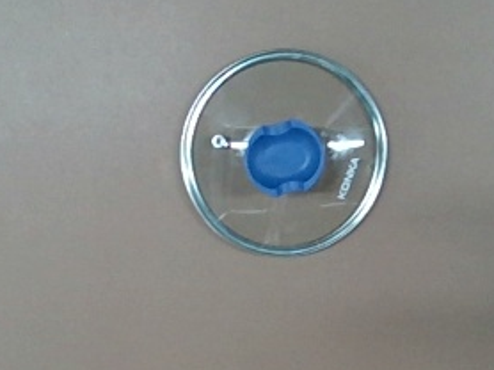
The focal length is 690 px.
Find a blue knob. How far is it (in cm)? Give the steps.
Position in the image: (286, 157)
Endpoints: (245, 165), (325, 150)
Size in pixels = √((325 - 245)² + (165 - 150)²) = 81 px
Physical size ≈ 6.3 cm
Depth = focal length · physical size / size in pixels = 690 · 6.3 / 81 = 53.7 cm
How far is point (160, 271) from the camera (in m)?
0.613
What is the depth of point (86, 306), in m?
0.624
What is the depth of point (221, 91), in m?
0.577
